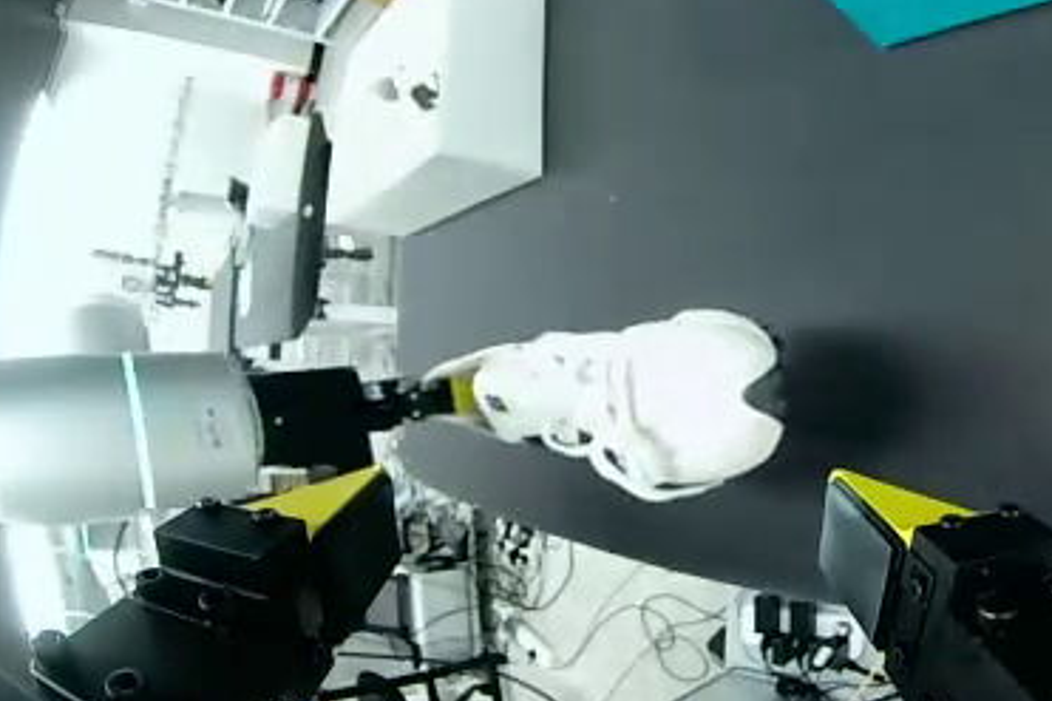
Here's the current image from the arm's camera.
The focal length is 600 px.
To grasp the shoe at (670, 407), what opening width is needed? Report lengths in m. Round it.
0.09 meters

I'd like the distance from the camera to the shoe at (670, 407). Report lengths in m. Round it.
0.32 meters

